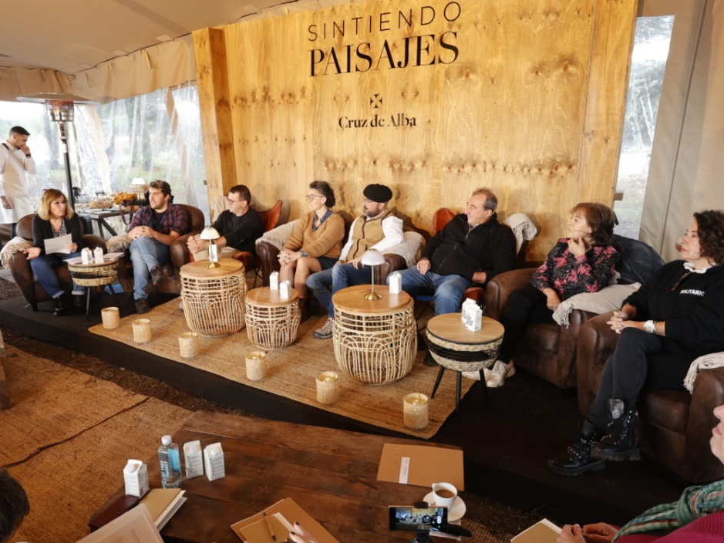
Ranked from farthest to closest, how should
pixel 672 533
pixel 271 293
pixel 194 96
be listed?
pixel 194 96
pixel 271 293
pixel 672 533

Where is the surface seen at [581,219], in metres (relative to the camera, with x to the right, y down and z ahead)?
(1.18, -0.28, 2.90)

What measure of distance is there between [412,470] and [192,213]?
3604 millimetres

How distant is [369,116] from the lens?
422 cm

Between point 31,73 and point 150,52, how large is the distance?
2.21 meters

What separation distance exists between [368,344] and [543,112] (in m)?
1.96

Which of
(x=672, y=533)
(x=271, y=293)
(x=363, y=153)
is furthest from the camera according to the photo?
(x=363, y=153)

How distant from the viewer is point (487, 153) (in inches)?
149

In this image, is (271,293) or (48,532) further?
(271,293)

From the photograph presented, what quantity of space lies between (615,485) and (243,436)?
145 cm

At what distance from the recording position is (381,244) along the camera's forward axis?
3.84m

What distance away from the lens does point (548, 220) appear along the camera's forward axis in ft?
11.8

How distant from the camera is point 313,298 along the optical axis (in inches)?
158

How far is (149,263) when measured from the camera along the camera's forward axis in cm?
430

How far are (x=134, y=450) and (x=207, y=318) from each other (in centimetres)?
120

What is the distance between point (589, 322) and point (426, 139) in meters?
2.03

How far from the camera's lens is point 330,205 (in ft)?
13.9

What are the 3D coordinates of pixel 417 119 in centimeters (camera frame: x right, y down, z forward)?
(41, -115, 403)

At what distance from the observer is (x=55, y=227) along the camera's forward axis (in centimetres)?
424

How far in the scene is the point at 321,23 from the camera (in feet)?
13.9

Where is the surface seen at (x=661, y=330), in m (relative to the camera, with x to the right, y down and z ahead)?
(1.28, 0.25, 2.31)

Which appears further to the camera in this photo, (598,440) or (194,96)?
(194,96)

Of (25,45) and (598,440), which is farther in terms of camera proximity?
(25,45)
